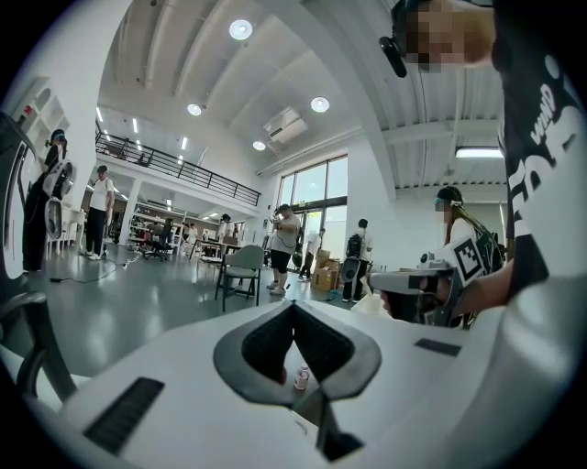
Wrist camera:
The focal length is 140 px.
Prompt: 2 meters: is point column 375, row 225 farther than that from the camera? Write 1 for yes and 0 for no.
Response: 1

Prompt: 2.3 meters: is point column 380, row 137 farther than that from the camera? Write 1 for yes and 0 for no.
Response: 0

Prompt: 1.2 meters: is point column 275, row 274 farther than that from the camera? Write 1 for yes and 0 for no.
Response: 1

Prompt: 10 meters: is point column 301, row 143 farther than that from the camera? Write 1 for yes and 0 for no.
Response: 0

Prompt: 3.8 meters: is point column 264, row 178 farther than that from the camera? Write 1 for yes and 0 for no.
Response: 1

